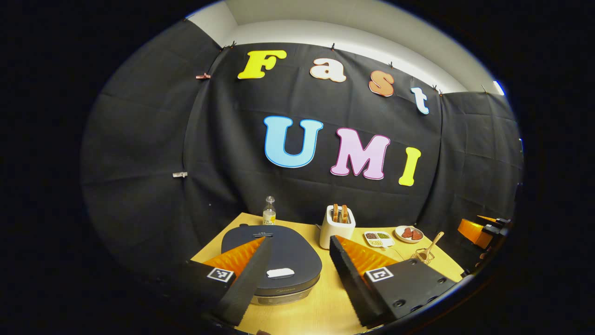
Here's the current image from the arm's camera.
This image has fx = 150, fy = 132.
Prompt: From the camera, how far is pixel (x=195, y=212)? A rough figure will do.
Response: about 0.77 metres

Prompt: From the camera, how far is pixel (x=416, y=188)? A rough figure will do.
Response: about 0.75 metres

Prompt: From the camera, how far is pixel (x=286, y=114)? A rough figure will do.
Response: about 0.78 metres

